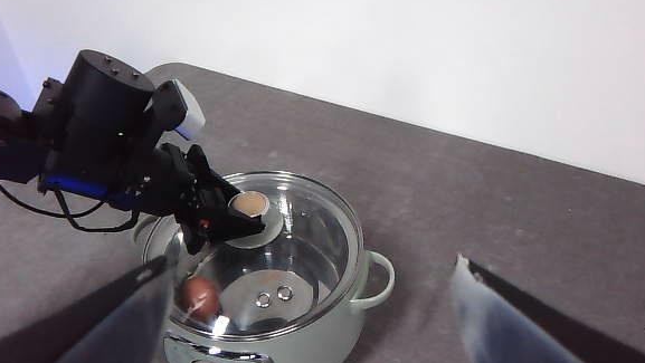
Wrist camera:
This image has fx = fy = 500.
Compute the up-down displacement of the pot near (x=304, y=357) from the gripper's pointing axis in the gripper frame.
Answer:
Target offset 0.278 m down.
The pot near (x=304, y=357), left or right of the fingertips, and how much?
Answer:
About 0.007 m left.
If we only count the gripper's forward direction, how far is the pot near (x=304, y=357) from the fingertips?
Answer:
0.281 m or so.
